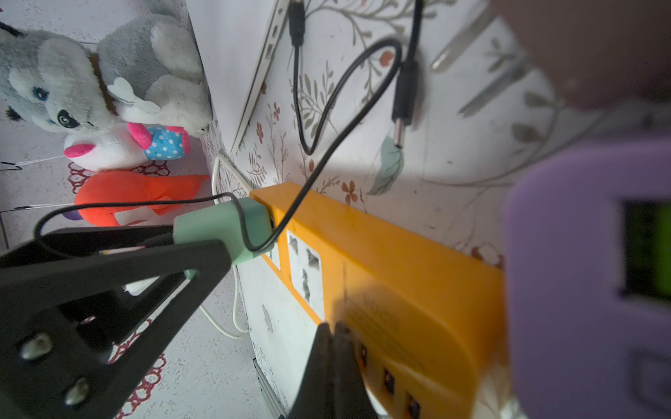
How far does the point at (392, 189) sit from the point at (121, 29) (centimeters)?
43.4 centimetres
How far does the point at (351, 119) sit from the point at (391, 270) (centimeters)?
6.7 centimetres
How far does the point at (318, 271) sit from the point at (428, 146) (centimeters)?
6.4 centimetres
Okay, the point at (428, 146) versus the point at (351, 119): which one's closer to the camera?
the point at (428, 146)
